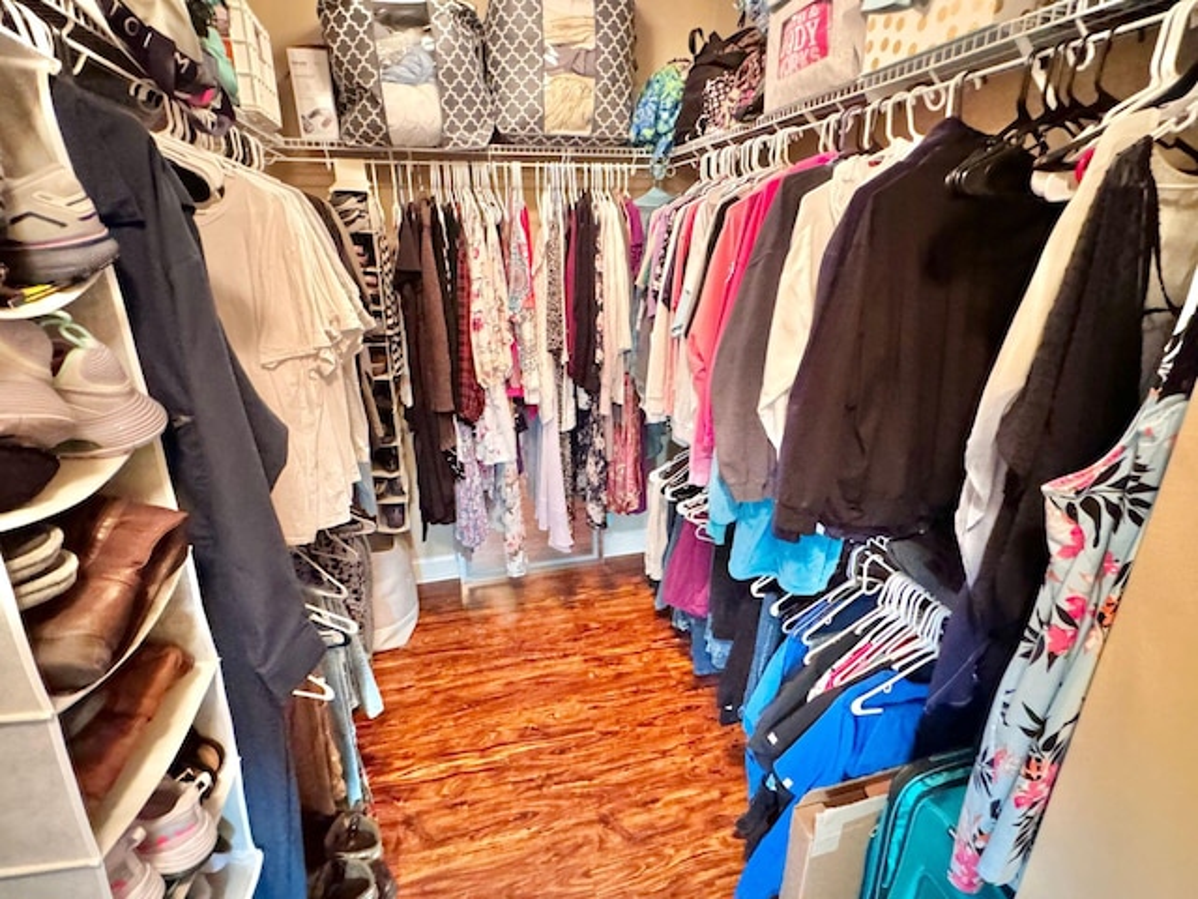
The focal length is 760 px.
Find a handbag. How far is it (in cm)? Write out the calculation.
Position in the image: (708, 72)
Edges: (676, 143), (744, 29)
Size in the image = sqrt((744 - 676)**2 + (143 - 29)**2) = 133 px
Real size ~ 33.1 cm
Distance = focal length * real size / size in the image = 760 * 33.1 / 133 = 189.1 cm
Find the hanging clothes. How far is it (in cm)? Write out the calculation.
Position in the image: (903, 345)
Edges: (839, 529), (974, 132)
Size in the image = sqrt((974 - 839)**2 + (529 - 132)**2) = 419 px
Real size ~ 61.3 cm
Distance = focal length * real size / size in the image = 760 * 61.3 / 419 = 111.2 cm
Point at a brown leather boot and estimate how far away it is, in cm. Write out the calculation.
Position in the image: (105, 589)
Edges: (49, 688), (152, 506)
Size in the image = sqrt((152 - 49)**2 + (688 - 506)**2) = 209 px
Real size ~ 23.2 cm
Distance = focal length * real size / size in the image = 760 * 23.2 / 209 = 84.4 cm
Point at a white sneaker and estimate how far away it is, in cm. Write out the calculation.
Position in the image: (100, 396)
Edges: (55, 315), (130, 452)
Size in the image = sqrt((130 - 55)**2 + (452 - 315)**2) = 156 px
Real size ~ 17.3 cm
Distance = focal length * real size / size in the image = 760 * 17.3 / 156 = 84.3 cm
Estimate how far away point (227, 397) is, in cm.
99.5
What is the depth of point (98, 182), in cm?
89.3
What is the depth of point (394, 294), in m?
1.98
